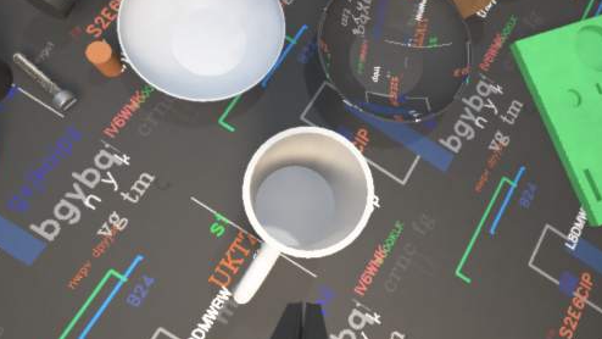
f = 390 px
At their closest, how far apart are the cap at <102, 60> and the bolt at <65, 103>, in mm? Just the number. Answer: 24
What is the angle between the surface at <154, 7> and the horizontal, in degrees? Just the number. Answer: 37
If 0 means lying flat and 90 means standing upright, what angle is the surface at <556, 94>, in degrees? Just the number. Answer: 0
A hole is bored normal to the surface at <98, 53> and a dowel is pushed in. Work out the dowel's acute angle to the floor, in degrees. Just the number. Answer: 90
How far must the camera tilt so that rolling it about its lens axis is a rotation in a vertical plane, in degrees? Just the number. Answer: 79
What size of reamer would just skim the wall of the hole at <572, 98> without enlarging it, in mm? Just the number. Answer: 16
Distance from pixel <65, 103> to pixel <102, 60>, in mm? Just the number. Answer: 40
